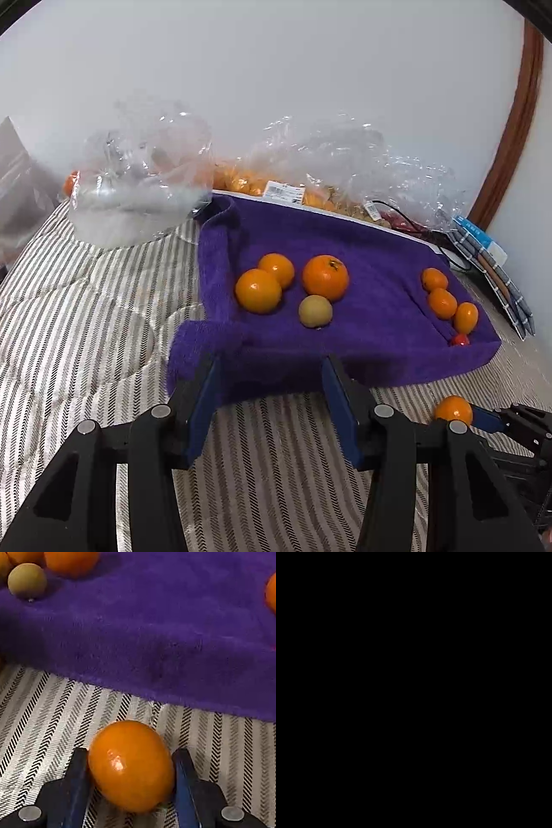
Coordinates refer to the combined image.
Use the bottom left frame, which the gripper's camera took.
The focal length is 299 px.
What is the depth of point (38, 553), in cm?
21.9
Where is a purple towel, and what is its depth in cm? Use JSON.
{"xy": [174, 614], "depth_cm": 18.2}
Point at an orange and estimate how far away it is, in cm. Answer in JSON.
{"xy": [131, 765], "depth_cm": 10.0}
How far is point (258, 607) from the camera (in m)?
0.18
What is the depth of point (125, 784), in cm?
9.9
